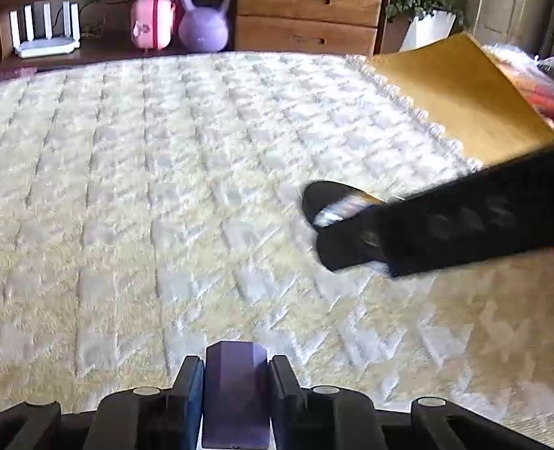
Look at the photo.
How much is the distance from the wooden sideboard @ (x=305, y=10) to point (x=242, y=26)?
22.0 centimetres.
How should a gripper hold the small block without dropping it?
grip opposite sides firmly and evenly
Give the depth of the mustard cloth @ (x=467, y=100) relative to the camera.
55.5 centimetres.
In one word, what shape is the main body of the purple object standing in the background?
round
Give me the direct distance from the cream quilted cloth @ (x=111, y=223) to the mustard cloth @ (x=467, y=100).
45.7 centimetres.
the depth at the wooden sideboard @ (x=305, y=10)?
152.0 centimetres.
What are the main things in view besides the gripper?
quilted cover, purple block, mustard cloth, wooden furniture, plant, pink and purple objects
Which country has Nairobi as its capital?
Kenya
